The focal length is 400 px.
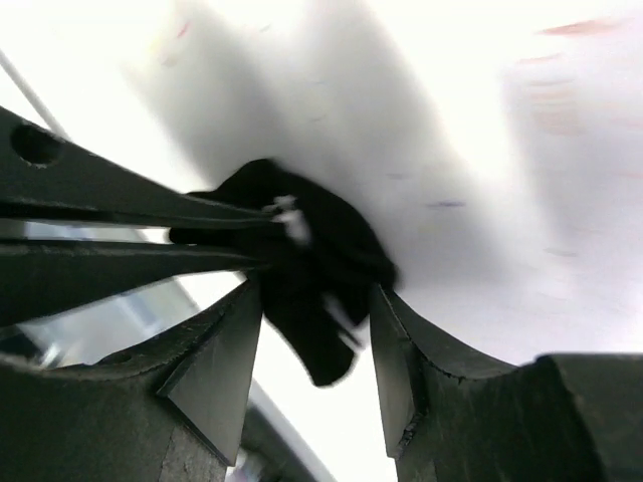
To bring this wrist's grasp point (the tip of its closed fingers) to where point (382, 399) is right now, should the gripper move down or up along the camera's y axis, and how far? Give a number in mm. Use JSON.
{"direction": "down", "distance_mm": 29}

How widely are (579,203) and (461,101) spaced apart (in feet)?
0.128

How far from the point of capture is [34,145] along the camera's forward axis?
81 millimetres

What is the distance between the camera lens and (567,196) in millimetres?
99

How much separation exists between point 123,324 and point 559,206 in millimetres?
330

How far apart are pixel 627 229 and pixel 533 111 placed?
37mm

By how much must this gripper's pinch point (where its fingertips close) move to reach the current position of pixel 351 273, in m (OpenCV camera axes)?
(0.013, -0.006, -0.008)

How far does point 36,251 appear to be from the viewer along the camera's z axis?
8.1 centimetres

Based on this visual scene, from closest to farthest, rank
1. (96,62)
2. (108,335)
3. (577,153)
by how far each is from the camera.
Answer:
1. (577,153)
2. (96,62)
3. (108,335)

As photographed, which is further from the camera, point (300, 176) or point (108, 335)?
point (108, 335)

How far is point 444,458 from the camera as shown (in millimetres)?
62

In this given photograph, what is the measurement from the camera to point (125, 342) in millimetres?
351

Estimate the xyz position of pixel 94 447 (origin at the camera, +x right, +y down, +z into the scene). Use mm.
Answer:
(-31, 27, 51)

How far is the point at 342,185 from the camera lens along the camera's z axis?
0.440 feet

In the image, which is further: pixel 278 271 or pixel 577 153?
pixel 278 271

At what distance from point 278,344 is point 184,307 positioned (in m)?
0.075

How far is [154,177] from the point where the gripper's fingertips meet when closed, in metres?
0.100

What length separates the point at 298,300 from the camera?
15.0 centimetres

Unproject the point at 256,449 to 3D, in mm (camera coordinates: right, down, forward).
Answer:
(-60, 172, 320)

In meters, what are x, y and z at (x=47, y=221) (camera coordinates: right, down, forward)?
(-0.062, -0.004, 0.087)

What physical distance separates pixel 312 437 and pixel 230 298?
18.7 centimetres

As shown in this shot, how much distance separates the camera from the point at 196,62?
0.136m

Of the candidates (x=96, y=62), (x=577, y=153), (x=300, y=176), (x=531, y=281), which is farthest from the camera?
(x=96, y=62)

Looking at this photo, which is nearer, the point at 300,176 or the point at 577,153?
the point at 577,153

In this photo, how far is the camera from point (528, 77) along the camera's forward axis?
89mm

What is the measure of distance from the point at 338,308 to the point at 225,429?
0.213 ft

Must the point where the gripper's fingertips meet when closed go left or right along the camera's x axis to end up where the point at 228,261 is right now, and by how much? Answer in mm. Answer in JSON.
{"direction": "left", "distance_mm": 28}
